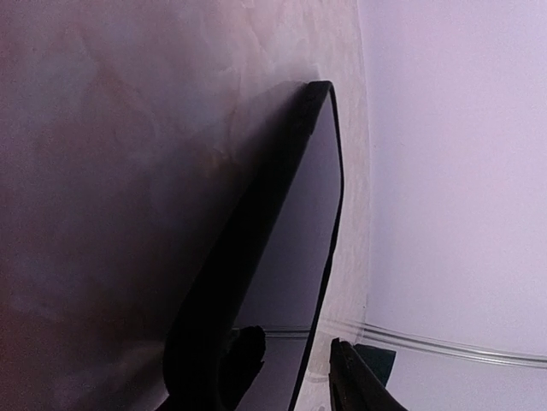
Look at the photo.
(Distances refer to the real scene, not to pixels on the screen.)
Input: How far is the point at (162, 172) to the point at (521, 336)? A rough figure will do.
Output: about 80 centimetres
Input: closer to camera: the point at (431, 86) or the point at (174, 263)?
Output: the point at (174, 263)
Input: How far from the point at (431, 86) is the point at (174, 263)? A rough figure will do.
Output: about 29 centimetres
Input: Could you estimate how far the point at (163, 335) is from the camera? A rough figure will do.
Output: about 8 centimetres
